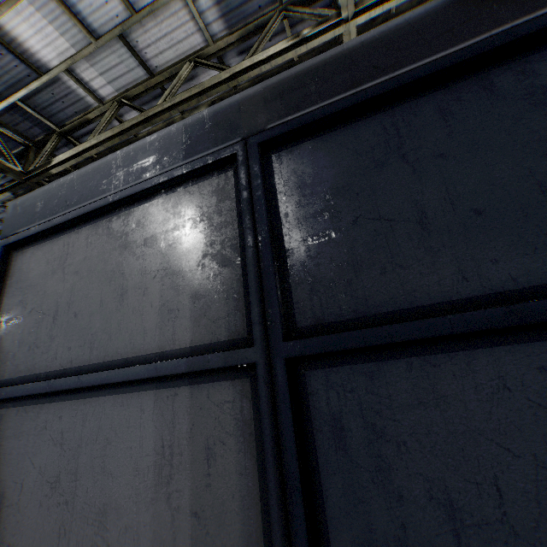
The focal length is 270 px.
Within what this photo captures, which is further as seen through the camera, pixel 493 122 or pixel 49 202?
pixel 49 202

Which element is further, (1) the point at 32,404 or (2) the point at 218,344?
(1) the point at 32,404

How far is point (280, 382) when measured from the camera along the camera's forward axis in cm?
99

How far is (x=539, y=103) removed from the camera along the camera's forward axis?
998mm

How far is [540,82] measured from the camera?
1018mm

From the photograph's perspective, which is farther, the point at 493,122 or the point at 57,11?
the point at 57,11

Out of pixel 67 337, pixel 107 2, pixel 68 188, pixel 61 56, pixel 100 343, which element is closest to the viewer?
pixel 100 343

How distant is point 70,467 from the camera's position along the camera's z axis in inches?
50.4

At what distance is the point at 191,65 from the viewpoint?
17.9 feet

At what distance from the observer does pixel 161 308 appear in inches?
53.2

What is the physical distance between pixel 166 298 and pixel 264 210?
25.7 inches

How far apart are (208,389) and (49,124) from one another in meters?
8.23

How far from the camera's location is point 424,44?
1.18 m

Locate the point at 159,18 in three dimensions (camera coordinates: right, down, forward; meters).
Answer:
(-2.03, -4.53, 4.86)

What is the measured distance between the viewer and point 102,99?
6.07 meters

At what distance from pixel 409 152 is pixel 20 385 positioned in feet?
7.38

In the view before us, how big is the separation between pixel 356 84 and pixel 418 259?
863mm

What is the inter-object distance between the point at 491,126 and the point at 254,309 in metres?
1.15

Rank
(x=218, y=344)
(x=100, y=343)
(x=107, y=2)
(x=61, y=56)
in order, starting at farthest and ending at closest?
1. (x=61, y=56)
2. (x=107, y=2)
3. (x=100, y=343)
4. (x=218, y=344)

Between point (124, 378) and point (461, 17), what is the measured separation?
2142mm

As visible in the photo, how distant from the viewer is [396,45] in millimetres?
1230

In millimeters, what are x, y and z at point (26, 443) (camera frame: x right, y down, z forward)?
(-1281, 881, 1421)

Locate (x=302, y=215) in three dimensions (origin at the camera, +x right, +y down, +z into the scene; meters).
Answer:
(0.13, -0.26, 1.22)
